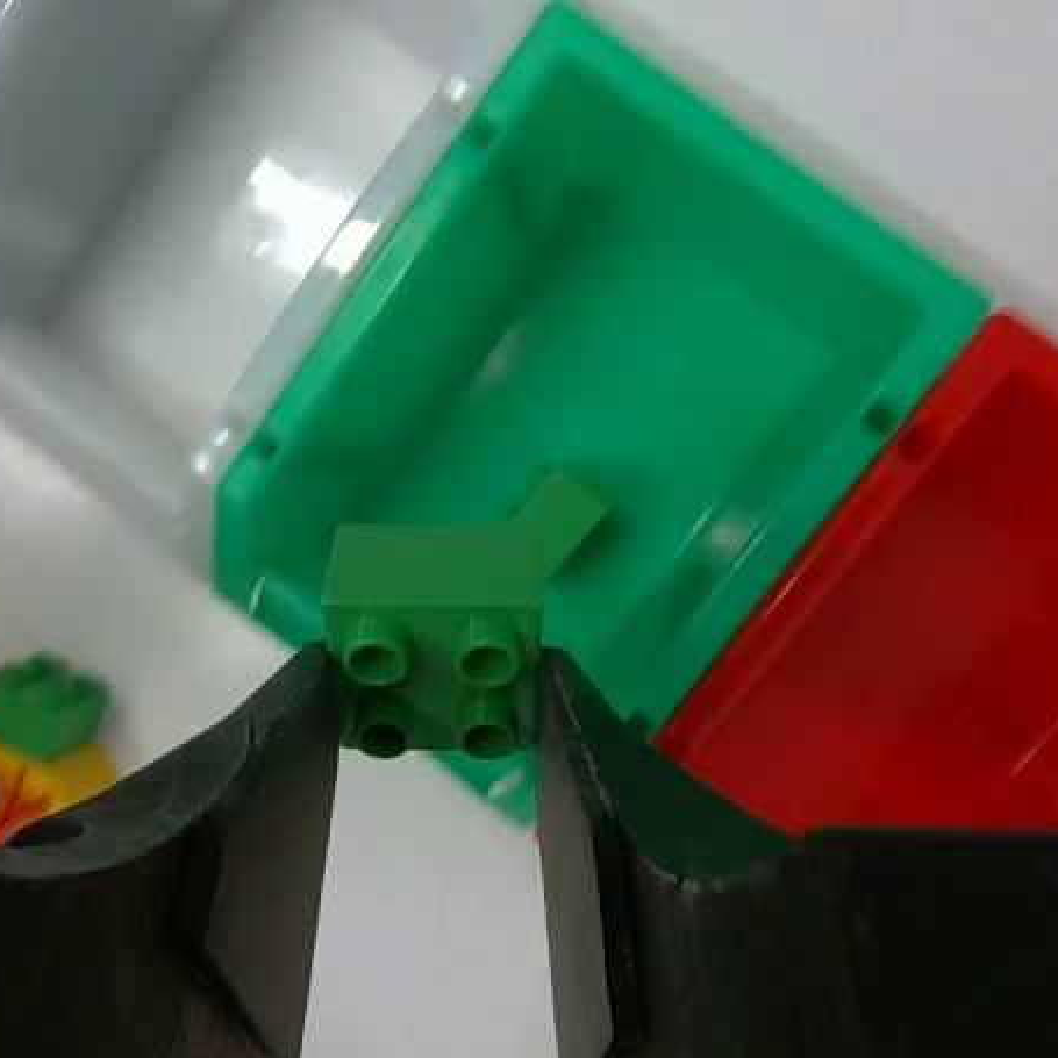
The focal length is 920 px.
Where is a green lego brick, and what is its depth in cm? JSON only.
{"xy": [433, 610], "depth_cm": 13.0}
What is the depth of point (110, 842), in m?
0.072
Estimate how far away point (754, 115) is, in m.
0.274
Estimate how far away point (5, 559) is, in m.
0.325
